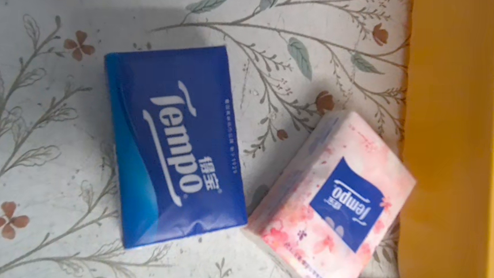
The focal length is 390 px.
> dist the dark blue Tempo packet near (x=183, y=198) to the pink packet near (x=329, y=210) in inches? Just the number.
2.7
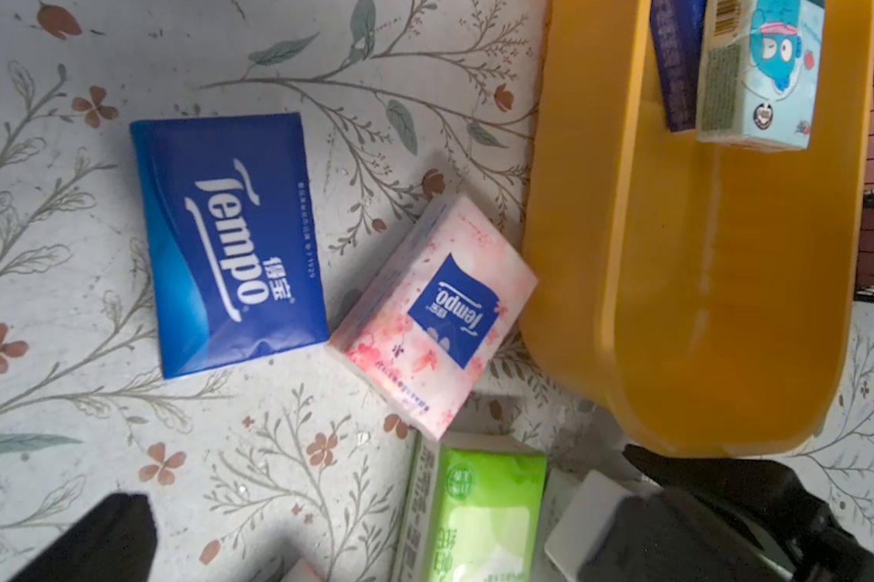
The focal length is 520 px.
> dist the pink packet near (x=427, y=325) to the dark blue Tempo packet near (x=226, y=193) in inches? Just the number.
3.3
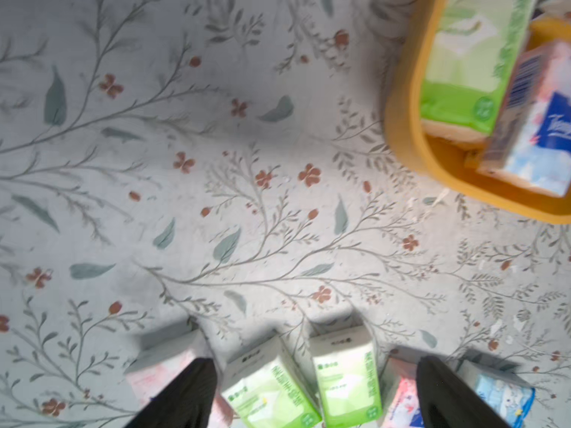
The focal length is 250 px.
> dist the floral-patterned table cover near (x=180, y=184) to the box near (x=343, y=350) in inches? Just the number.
6.8
